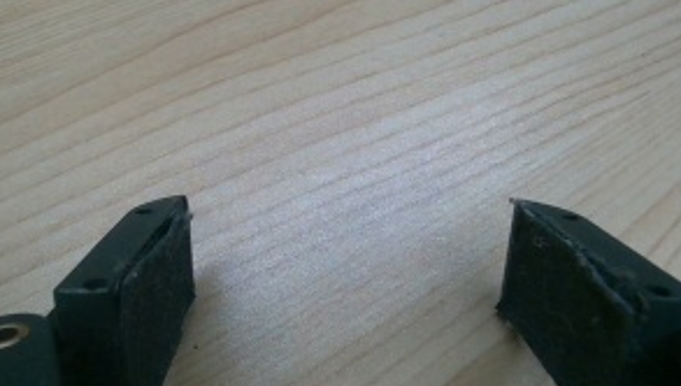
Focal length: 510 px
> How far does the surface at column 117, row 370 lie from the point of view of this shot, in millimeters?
65 mm.
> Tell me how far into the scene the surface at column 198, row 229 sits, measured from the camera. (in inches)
5.9 in.
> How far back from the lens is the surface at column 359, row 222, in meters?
0.168 m.
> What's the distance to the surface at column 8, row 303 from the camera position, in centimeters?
10.9 cm.
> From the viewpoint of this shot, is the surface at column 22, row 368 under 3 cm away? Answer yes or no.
No.
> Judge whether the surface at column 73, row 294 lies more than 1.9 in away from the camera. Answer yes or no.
Yes.
